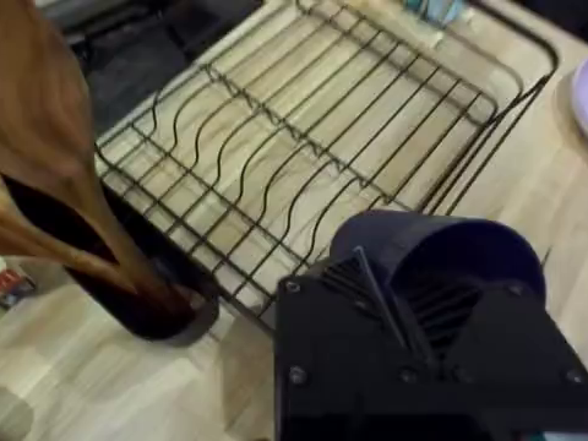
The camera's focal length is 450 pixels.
<question>I need to know which is nearer the camera, the dark holder at (154, 306) or the spot at (224, 177).</question>
<answer>The dark holder at (154, 306)</answer>
<question>From this vantage point, how far off is the rack at (332, 123)? Roughly is fine.</question>
<answer>49 cm</answer>
<question>Please tell me the depth of the spot at (221, 384) as seen from the camera. Roughly is fine.</question>
<answer>36 cm</answer>
<question>Report the point-to-point distance between the spot at (197, 268) and the spot at (435, 212). Roughly is fine.</question>
<answer>28 cm</answer>
<question>Kindly provide the distance between the rack at (332, 123) and the spot at (316, 153). Roughly is fine.</question>
<answer>5 cm</answer>
<question>Based on this photo, what's the distance between the dark holder at (154, 306) and the spot at (221, 384)? Roughly is fine.</question>
<answer>11 cm</answer>
